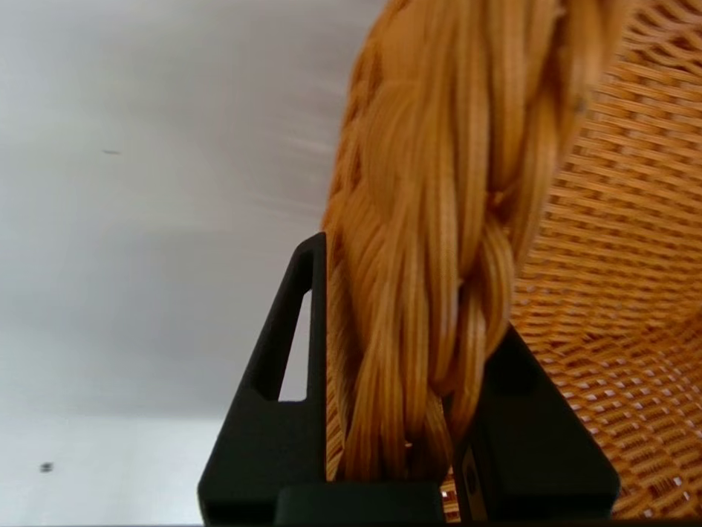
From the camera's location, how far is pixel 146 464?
214 millimetres

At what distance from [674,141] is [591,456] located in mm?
169

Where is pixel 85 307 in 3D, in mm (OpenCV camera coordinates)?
(-96, 16, 170)

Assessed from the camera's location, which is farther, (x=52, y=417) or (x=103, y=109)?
(x=52, y=417)

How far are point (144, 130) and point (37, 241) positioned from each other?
2.05 inches

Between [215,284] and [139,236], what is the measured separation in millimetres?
33

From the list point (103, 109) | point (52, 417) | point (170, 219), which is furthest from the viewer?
point (52, 417)

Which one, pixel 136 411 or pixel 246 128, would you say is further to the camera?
pixel 136 411

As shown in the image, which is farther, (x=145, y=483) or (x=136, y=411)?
(x=145, y=483)

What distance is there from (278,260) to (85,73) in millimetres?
87

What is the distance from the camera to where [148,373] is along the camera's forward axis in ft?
0.629

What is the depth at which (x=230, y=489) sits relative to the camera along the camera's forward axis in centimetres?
6.3

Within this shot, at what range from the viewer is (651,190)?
193 mm

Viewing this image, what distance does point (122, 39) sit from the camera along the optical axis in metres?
0.136

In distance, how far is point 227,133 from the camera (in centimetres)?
15.7

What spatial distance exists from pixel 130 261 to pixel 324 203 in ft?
0.237

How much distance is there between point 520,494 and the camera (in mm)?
62

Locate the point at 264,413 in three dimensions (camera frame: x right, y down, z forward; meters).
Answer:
(-0.014, 0.024, 0.075)

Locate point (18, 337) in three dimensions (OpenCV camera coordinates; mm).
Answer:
(-119, 26, 168)

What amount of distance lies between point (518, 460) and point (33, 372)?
18.1 centimetres

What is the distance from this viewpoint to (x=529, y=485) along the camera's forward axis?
0.063 metres

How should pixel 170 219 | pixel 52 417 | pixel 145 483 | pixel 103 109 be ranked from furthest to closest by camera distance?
1. pixel 145 483
2. pixel 52 417
3. pixel 170 219
4. pixel 103 109

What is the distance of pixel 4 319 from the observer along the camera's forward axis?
0.164 metres
